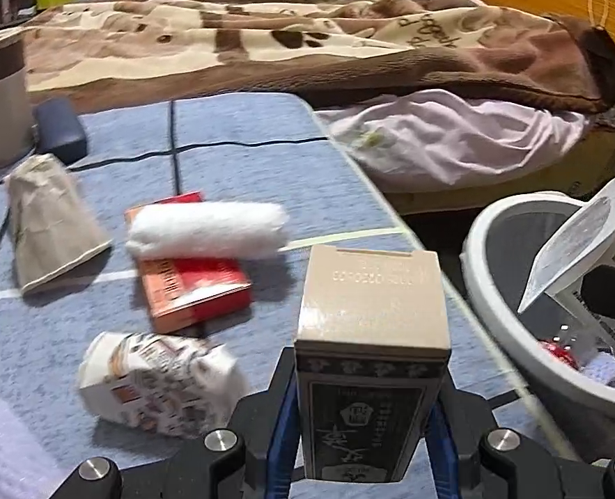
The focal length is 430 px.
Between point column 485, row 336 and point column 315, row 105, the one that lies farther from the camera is point column 315, row 105.
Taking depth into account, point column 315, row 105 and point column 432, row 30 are 571 millimeters apart.
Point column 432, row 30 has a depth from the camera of 978 millimeters.
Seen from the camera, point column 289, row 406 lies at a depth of 94 millimeters.
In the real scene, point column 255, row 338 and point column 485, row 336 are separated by 139 millimeters, point to point.
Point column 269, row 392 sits 97 millimeters from the camera.
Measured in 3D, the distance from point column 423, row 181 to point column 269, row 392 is 631 millimeters.
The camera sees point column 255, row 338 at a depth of 240 millimeters.
